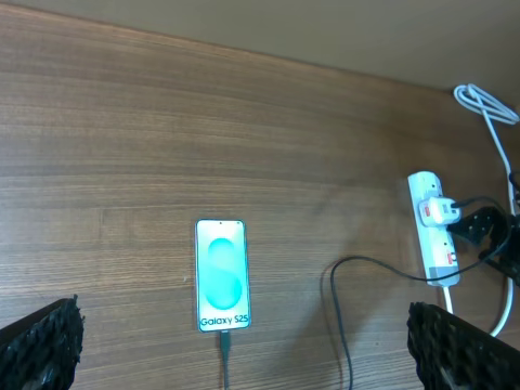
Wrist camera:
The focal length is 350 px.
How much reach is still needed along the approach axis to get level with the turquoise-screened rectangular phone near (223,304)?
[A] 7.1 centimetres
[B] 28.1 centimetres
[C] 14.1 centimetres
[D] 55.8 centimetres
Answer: [B]
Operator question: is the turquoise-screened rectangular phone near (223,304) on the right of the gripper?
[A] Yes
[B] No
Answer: [B]
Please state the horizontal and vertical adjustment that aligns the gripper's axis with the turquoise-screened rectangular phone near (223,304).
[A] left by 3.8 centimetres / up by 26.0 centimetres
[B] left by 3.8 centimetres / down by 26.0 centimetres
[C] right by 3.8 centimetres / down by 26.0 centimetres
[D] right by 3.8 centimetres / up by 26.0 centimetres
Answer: [B]
